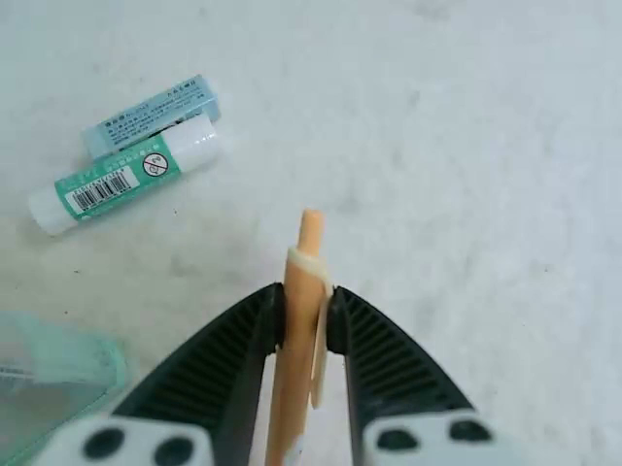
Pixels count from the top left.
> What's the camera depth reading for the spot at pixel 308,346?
About 0.136 m.
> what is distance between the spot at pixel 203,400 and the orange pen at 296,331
About 0.050 m.
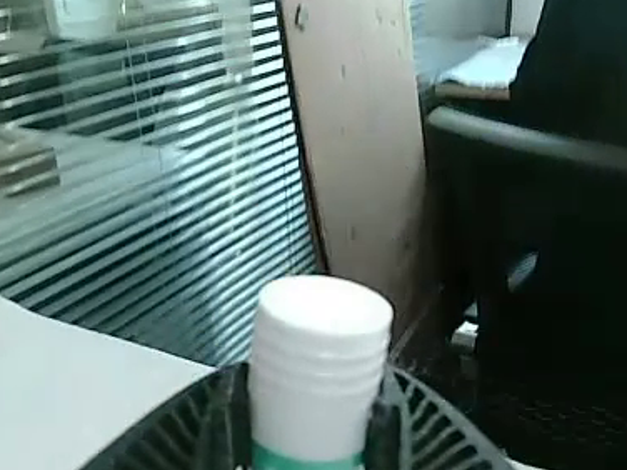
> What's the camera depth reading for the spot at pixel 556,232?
About 0.588 m.
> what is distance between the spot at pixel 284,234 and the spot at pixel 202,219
About 0.224 m.
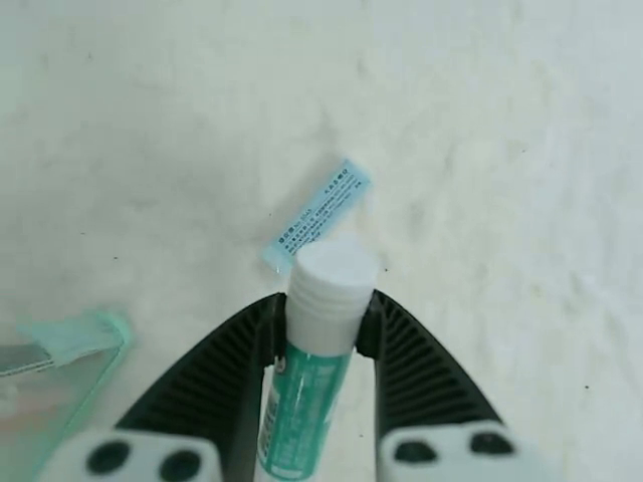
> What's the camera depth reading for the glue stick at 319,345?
About 0.123 m.
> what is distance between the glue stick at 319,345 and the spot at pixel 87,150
About 0.186 m.
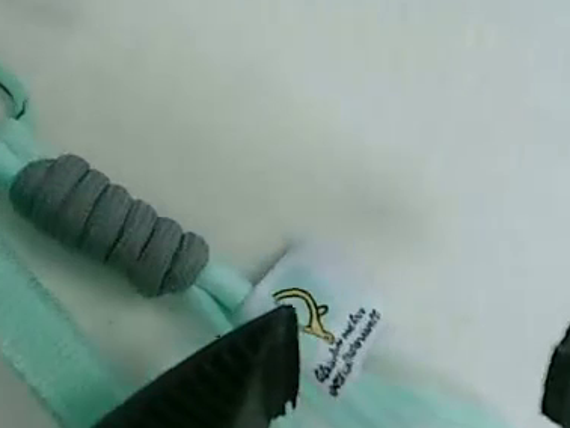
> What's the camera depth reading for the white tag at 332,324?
About 0.166 m.
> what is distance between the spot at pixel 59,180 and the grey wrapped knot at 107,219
About 0.013 m.
